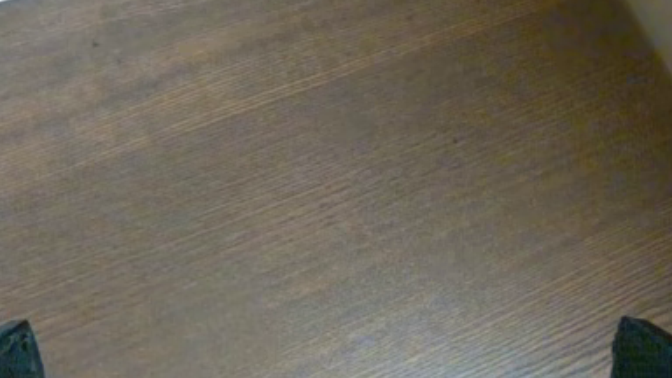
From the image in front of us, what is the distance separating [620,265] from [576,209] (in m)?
0.052

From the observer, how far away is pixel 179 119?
1.360ft

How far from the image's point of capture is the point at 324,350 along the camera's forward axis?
0.394 m

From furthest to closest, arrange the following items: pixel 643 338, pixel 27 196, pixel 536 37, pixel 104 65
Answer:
pixel 536 37
pixel 104 65
pixel 27 196
pixel 643 338

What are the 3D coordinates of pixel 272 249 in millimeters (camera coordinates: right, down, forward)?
(-45, 42, 403)

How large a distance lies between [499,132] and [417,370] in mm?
193

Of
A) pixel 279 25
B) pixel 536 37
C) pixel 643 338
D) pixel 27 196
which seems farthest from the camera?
pixel 536 37

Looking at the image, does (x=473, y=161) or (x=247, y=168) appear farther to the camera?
(x=473, y=161)

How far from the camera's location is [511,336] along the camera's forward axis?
0.418 m

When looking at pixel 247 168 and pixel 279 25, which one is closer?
pixel 247 168

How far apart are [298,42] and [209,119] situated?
0.314 feet

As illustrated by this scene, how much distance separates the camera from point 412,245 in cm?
42.1

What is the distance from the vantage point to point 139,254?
1.271ft

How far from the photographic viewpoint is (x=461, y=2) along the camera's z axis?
0.480 m

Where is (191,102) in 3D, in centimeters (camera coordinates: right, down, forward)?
(-10.9, -6.5, 41.9)

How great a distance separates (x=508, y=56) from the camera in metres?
0.475

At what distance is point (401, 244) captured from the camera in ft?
1.379

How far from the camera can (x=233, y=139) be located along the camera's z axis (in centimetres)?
41.8

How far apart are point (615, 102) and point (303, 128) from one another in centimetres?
26.6

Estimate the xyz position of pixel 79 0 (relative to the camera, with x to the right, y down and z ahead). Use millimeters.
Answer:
(-200, -146, 423)

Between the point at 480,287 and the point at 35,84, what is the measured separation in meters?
0.357

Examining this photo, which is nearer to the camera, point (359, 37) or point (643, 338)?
point (643, 338)

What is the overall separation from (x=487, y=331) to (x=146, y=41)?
33.2 cm
